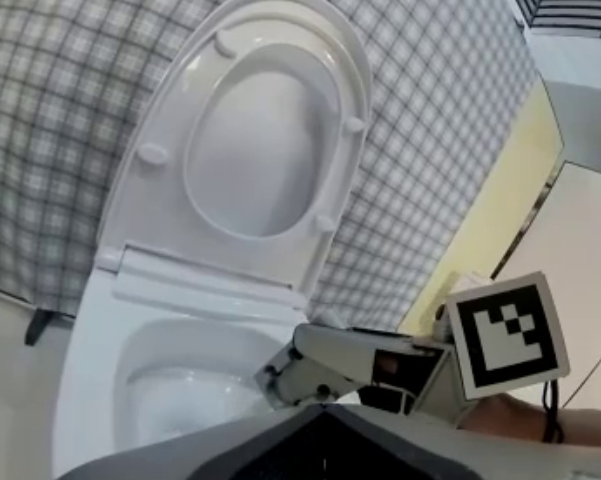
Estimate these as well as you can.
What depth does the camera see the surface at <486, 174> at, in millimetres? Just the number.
1066
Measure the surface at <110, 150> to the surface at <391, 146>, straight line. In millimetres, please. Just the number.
778
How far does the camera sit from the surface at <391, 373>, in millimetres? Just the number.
157
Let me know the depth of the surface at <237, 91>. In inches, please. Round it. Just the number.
16
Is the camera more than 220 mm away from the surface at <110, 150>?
yes
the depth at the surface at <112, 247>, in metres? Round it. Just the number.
0.34
